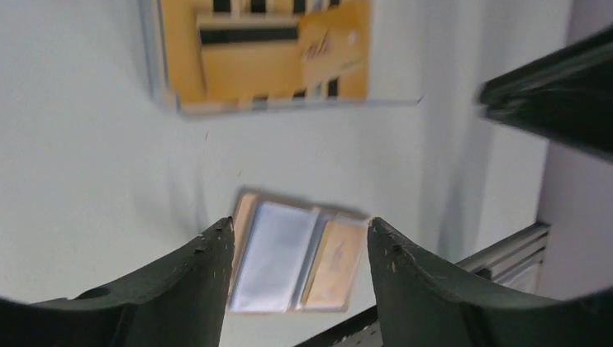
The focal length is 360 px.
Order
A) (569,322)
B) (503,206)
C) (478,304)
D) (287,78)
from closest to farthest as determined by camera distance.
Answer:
(569,322) → (478,304) → (287,78) → (503,206)

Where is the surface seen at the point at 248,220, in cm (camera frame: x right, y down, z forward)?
(-4.8, 3.8, 29.1)

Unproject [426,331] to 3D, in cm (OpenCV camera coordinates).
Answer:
(2.6, 3.5, 7.7)

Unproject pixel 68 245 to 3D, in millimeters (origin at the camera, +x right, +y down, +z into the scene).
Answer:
(-150, 46, 220)

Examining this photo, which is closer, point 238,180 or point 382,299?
point 382,299

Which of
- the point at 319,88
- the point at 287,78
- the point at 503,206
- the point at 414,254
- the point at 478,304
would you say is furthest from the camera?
the point at 503,206

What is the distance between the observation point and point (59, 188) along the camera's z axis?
21.2 cm

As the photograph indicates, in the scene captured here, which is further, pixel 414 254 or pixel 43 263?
pixel 43 263

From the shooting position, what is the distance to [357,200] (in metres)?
0.361

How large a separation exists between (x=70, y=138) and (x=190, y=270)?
0.170 meters

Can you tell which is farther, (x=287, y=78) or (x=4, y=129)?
(x=287, y=78)

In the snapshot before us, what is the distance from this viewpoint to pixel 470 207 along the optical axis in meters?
0.491

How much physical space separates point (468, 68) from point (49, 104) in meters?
0.416

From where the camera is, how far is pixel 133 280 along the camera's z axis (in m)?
0.084

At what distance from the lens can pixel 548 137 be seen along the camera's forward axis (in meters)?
0.165

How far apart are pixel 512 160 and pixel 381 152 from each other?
288 millimetres

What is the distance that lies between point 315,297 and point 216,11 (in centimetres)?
26.5

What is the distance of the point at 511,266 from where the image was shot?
60.2 cm

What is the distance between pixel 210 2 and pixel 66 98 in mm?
105

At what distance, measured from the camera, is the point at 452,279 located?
0.083 m

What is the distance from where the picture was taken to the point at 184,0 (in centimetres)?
21.8

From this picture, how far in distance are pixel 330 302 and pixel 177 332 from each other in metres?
0.304

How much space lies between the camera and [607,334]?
3.6 cm
